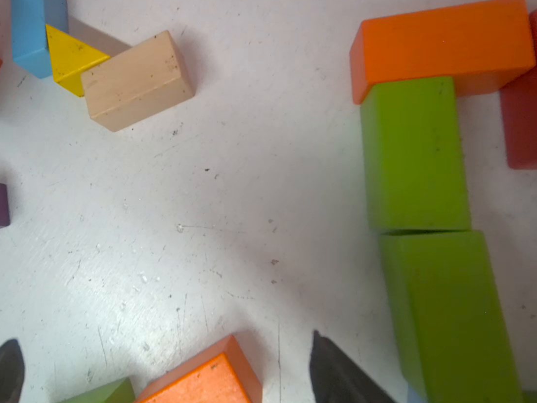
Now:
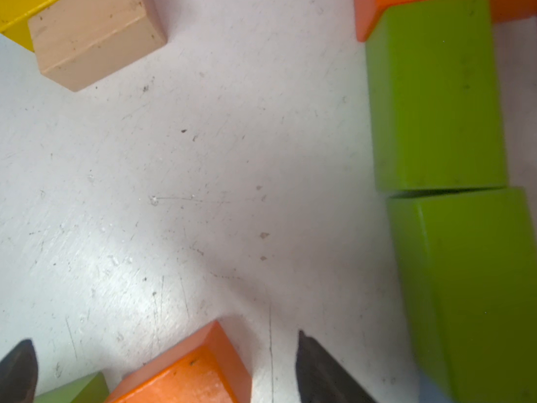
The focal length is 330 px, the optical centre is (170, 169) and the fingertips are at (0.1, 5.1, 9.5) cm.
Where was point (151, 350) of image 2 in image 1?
[173, 359]
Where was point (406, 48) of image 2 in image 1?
[390, 116]
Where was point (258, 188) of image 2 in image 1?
[270, 221]
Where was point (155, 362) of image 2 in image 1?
[178, 369]
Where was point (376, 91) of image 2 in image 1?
[368, 146]
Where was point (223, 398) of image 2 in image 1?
[239, 398]
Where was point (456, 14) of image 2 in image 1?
[428, 93]
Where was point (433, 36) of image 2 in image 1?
[411, 108]
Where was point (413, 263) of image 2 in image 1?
[398, 290]
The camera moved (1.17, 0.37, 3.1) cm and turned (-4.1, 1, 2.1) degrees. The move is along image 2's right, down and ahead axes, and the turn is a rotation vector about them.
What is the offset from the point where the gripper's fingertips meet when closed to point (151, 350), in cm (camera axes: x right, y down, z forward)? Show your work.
In image 1: (173, 359)
Lens distortion: small
Without the rotation = (173, 359) rotated by (4.1, -1, -2.1) degrees = (174, 329)
Parallax in x = 174 - 151 = 23 px
Pixels from centre = 174 - 170 = 4 px
Depth = (focal length · move right - pixels from centre · move ahead) / parallax = (330 · 1.17 - 4 · 3.1) / 23 = (386.1 - 12.4) / 23 = 373.7 / 23 = 16.2 cm
Right of the camera ≈ -1.0 cm
Down from the camera ≈ 8.2 cm
Offset = (right, down, depth) - fingertips = (-1.0, 8.2, 16.2) - (0.1, 5.1, 9.5) = (-1.1, 3.1, 6.7) cm
Is that point where the fingertips would close? no
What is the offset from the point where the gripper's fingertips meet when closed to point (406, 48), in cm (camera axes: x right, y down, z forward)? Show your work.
In image 1: (390, 116)
Lens distortion: small, but non-square pixels can throw off triangulation
Depth ≈ 11.7 cm
Right of the camera ≈ 8.4 cm
Down from the camera ≈ -4.0 cm
Offset = (right, down, depth) - fingertips = (8.4, -4.0, 11.7) - (0.1, 5.1, 9.5) = (8.3, -9.1, 2.2) cm
Is that point where the fingertips would close? no
